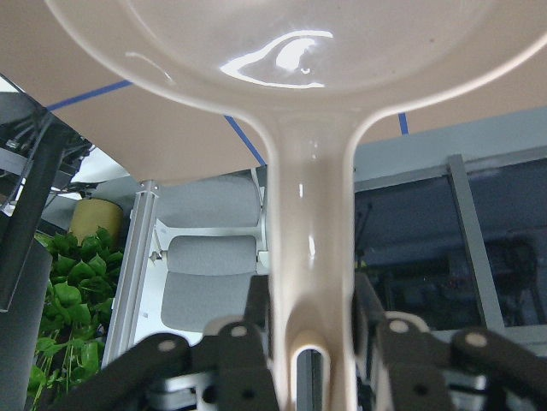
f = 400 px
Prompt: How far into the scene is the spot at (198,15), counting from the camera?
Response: 6.7 inches.

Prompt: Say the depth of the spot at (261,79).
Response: About 6.9 inches from the camera.

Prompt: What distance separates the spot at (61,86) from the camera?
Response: I'd say 22.4 inches.

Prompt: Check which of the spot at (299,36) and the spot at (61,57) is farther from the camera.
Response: That would be the spot at (61,57).

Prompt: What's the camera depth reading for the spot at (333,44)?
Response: It's 6.9 inches away.

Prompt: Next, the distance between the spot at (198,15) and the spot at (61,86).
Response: Close to 19.4 inches.

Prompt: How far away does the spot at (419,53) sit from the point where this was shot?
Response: 6.8 inches, roughly.

